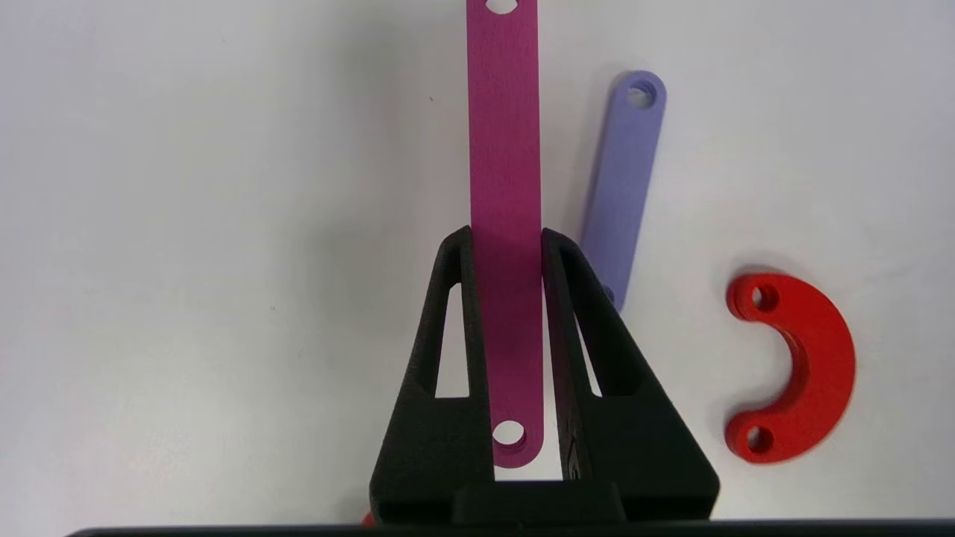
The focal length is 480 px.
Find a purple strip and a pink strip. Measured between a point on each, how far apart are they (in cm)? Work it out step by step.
Purple strip: pixel (625, 178), depth ≈ 16.3 cm
Pink strip: pixel (504, 149), depth ≈ 11.5 cm
Difference across the image ≈ 4.4 cm
Depth difference = 16.3 - 11.5 = 4.8 cm
Total distance = √(difference across the image² + depth difference²) = √(4.4² + 4.8²) = 6.5 cm
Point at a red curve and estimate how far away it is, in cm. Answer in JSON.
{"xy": [809, 369], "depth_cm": 16.8}
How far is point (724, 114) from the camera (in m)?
0.173
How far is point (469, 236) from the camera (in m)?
0.116
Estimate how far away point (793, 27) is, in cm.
17.5
